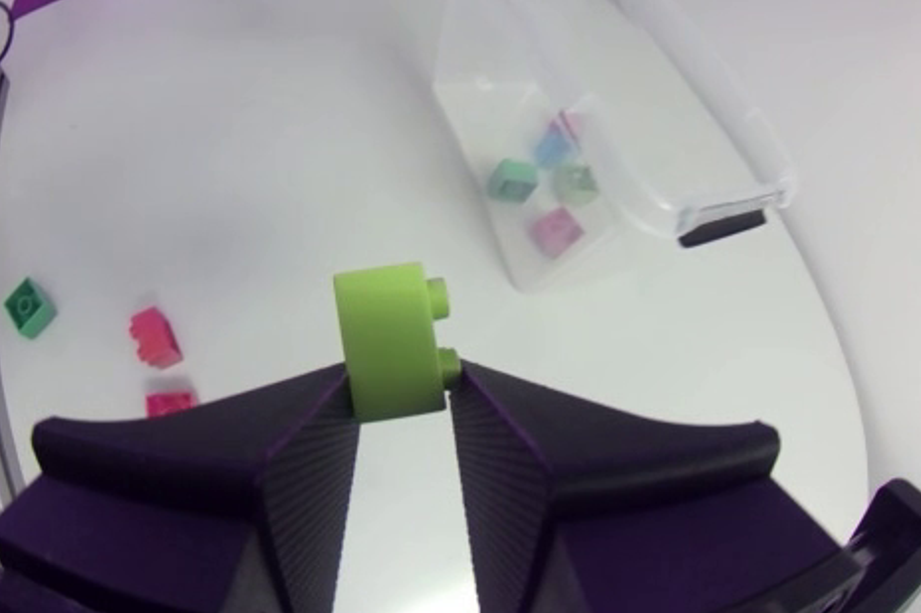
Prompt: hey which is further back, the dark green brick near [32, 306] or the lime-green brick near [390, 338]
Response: The dark green brick

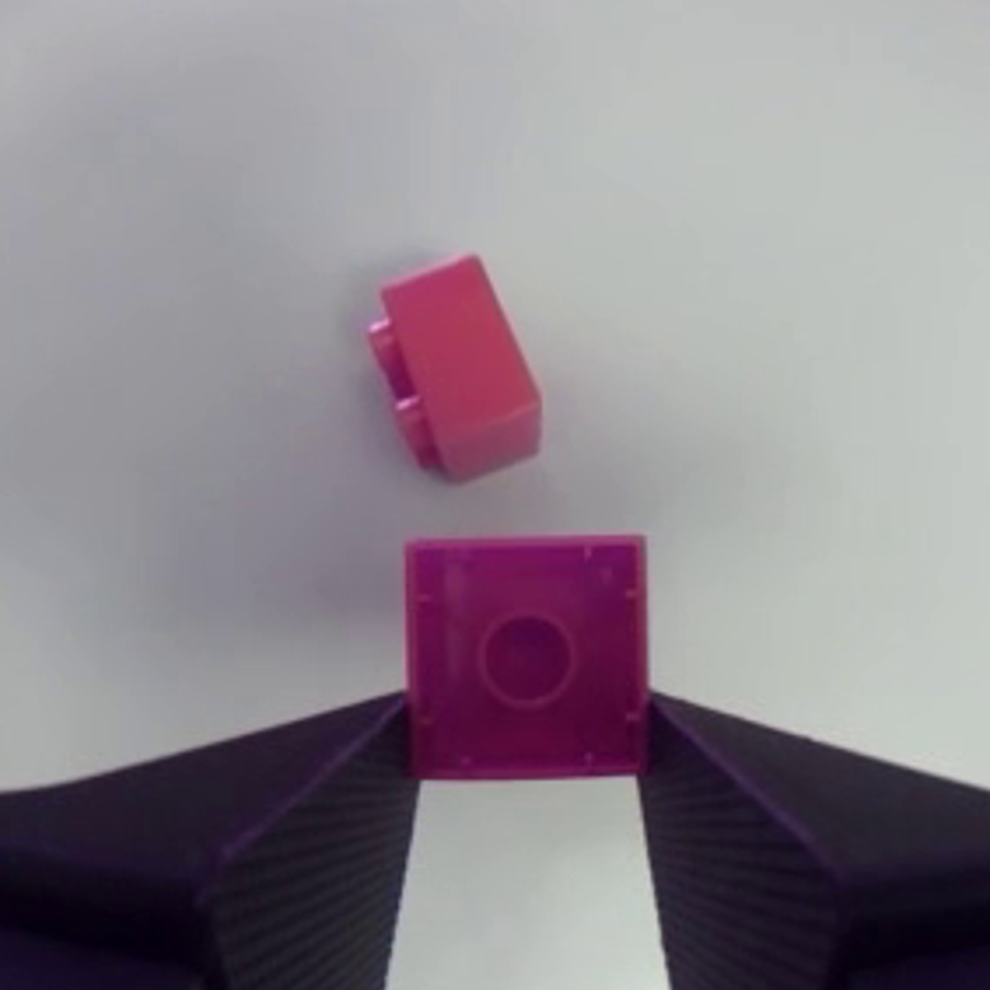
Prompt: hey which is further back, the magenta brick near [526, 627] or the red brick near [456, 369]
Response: The red brick

